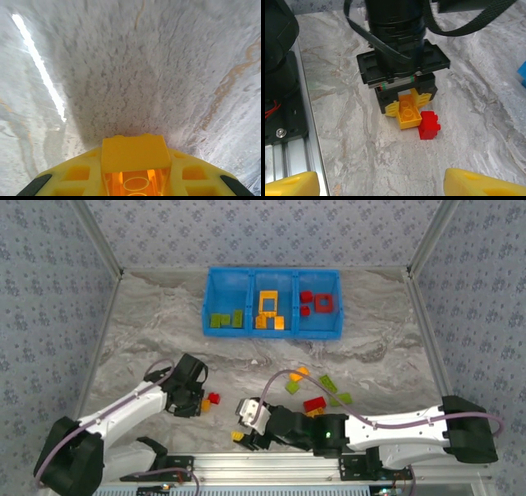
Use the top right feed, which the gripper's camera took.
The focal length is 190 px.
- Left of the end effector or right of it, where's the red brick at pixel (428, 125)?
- right
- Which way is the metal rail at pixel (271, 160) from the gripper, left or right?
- left
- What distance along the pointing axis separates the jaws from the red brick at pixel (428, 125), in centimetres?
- 16.3 cm
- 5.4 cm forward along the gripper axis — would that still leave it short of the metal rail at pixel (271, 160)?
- yes
